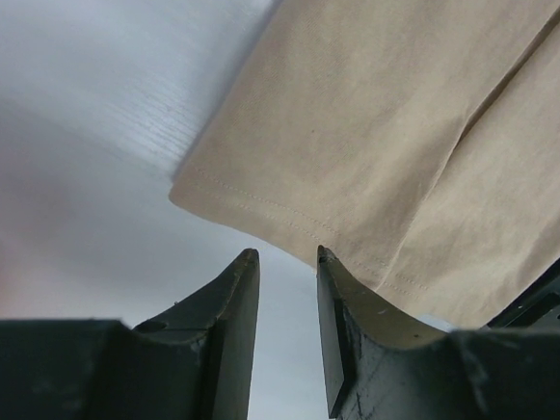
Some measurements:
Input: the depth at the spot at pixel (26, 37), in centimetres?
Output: 13.5 centimetres.
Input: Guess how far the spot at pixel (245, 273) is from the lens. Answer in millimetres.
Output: 113 millimetres.
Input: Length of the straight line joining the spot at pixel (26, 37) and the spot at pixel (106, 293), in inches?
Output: 5.1 inches.
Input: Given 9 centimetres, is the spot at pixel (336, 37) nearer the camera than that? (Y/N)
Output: N.
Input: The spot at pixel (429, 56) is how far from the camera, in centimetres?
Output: 15.8 centimetres.
